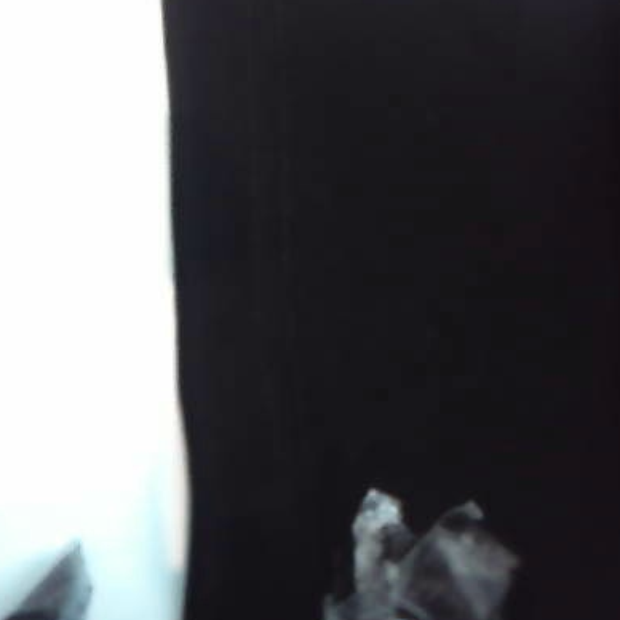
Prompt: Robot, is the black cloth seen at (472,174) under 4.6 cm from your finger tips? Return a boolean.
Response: False

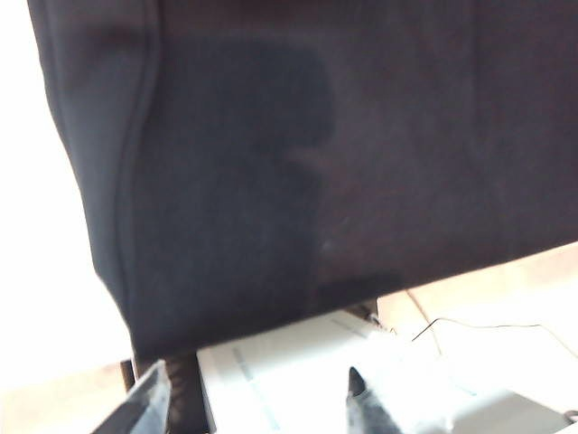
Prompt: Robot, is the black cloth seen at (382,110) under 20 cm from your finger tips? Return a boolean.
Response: True

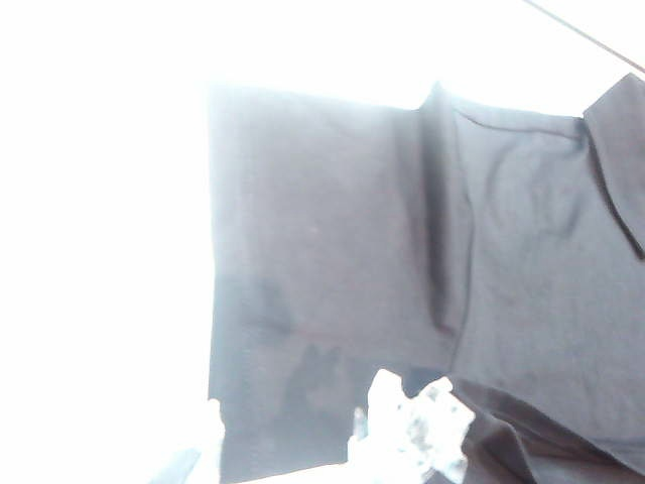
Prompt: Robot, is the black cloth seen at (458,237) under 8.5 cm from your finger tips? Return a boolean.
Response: False

